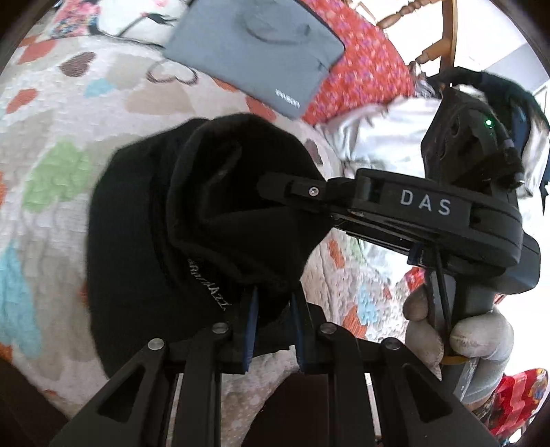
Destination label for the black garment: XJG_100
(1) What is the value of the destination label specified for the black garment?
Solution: XJG_100
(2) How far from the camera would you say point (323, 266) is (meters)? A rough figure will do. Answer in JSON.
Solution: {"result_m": 0.35}
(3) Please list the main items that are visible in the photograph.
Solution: Black garment, flat grey item, patterned sheet, red patterned fabric, black gripper device
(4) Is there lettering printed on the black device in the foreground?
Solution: Yes, there is pale lettering printed on the black device.
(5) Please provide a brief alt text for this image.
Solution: Gripper device above clothing on a patterned sheet
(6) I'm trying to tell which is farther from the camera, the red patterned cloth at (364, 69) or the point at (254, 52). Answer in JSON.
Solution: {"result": "red patterned cloth"}
